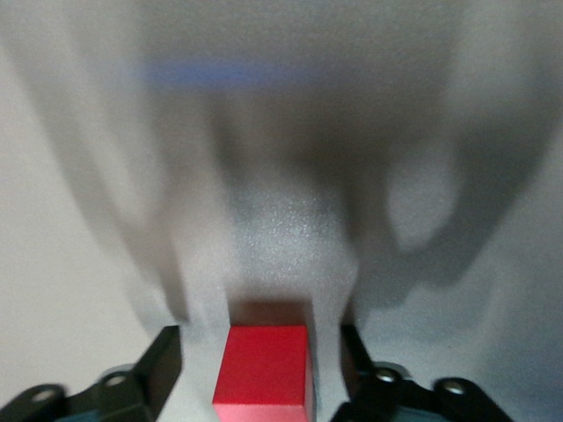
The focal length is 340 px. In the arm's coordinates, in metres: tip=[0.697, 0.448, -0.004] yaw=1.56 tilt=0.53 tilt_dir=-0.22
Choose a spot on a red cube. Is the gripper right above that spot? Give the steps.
Red cube: at (265, 382)
Going straight down, the gripper lands at: (262, 330)
Offset right in the image ≈ 0.007 m
Offset up in the image ≈ 0.014 m, ignoring height (the point only appears below the landing spot because of the viewpoint)
Image right, in the arm's axes = (cos(yaw), sin(yaw)) = (cos(1.56), sin(1.56)) = (0.011, 1.000)
Image up, in the arm's axes = (-sin(yaw), cos(yaw)) = (-1.000, 0.011)
Move = offset right * image right + offset up * image up = 0.007 * (0.011, 1.000) + 0.014 * (-1.000, 0.011) = (-0.014, 0.007) m
Target = tip + move = (0.697, 0.448) + (-0.014, 0.007) = (0.683, 0.455) m
Distance to move = sqrt((-0.014)^2 + 0.007^2) = 0.016 m
Lined up (within 0.02 m)? 0.016 < 0.02, so yes
